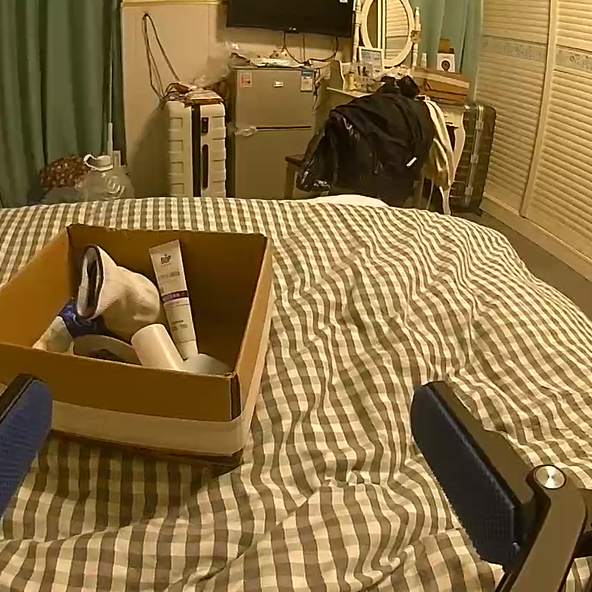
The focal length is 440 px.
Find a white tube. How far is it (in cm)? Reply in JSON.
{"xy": [177, 292], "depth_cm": 42.5}
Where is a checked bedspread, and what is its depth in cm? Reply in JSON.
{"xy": [376, 316], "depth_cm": 48.3}
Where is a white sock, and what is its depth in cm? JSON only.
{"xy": [119, 292], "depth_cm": 38.3}
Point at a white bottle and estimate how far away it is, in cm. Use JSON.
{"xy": [158, 346], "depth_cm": 35.9}
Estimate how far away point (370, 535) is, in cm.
24.2
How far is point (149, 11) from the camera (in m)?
2.090
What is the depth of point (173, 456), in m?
0.321
